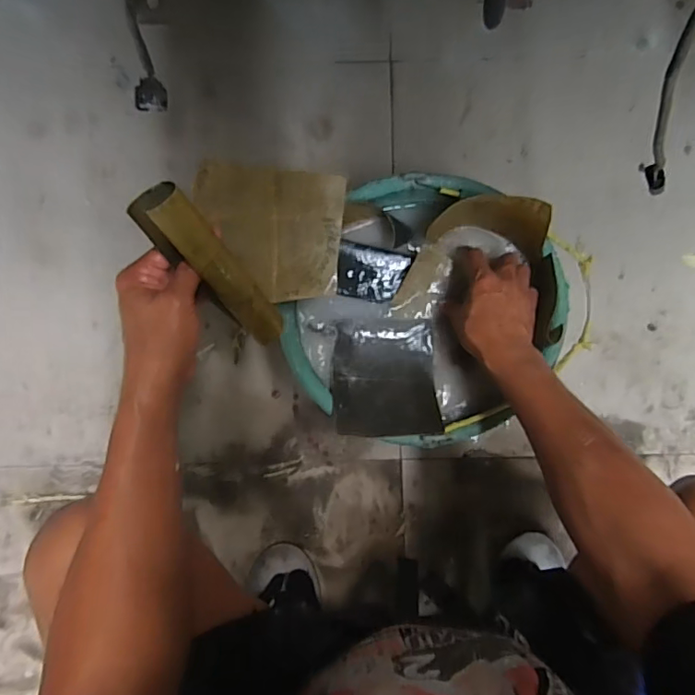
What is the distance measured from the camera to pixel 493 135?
0.796 metres

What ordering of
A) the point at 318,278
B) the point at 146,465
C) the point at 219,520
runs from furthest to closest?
the point at 219,520 > the point at 318,278 > the point at 146,465

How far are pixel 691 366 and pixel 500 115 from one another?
0.468 metres

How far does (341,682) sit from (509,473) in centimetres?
45.1

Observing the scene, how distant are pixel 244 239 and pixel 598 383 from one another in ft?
1.867

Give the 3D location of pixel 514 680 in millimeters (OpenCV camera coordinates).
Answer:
(104, 207, 328)

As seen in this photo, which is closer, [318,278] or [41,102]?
[318,278]

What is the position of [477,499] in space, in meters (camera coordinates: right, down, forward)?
(0.185, 0.216, 0.748)

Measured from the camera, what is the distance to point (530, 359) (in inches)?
18.86

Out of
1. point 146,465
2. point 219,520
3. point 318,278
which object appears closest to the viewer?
point 146,465

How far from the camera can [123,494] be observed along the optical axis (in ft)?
1.214

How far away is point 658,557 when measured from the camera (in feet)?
1.150

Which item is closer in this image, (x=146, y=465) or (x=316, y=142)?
(x=146, y=465)

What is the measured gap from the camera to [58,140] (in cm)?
79.7

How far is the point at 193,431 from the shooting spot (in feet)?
2.485

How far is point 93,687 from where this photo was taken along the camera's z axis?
327 mm

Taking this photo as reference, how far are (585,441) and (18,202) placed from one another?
833mm

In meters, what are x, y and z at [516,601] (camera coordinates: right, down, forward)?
(0.151, 0.226, 0.469)

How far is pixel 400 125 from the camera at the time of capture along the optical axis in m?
0.799

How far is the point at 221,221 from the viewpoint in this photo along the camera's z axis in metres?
0.425

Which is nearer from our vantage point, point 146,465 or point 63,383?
point 146,465

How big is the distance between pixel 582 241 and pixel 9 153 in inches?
34.18

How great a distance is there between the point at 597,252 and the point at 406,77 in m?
0.388
